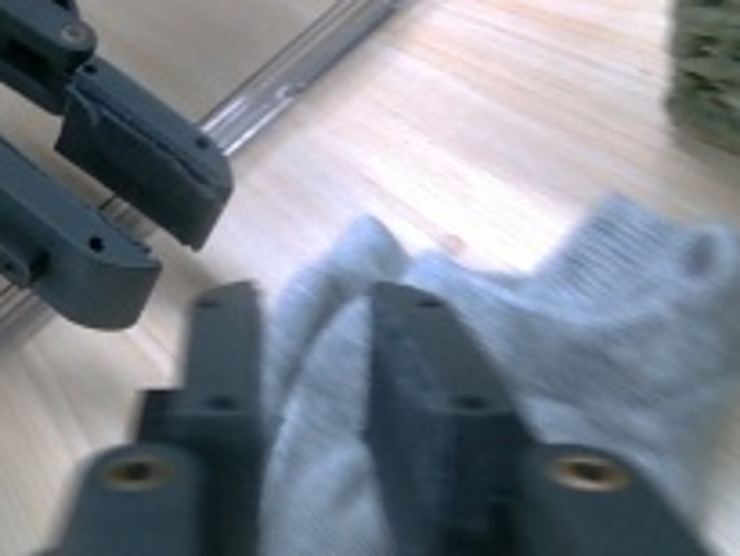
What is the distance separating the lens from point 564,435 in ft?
0.40

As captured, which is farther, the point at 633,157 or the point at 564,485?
the point at 633,157

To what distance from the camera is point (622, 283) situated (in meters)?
0.14

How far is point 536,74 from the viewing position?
20.2 centimetres

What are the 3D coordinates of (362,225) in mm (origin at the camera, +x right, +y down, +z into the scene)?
(-2, -11, 175)

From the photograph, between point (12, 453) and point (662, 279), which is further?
point (12, 453)

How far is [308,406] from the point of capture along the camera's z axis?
0.14 meters

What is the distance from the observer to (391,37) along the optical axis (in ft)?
0.74

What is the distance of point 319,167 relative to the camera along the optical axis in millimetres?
203

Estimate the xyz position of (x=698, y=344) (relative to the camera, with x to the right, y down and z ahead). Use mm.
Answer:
(48, 10, 125)

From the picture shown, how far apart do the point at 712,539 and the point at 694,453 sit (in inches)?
0.81

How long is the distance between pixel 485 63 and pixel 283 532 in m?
0.14

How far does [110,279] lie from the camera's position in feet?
0.43

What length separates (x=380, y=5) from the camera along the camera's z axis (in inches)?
9.02

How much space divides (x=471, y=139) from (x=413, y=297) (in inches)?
3.86

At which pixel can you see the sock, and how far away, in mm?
(601, 337), 130 mm

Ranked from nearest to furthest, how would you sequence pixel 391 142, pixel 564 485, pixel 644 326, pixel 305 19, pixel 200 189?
pixel 564 485 < pixel 644 326 < pixel 200 189 < pixel 391 142 < pixel 305 19
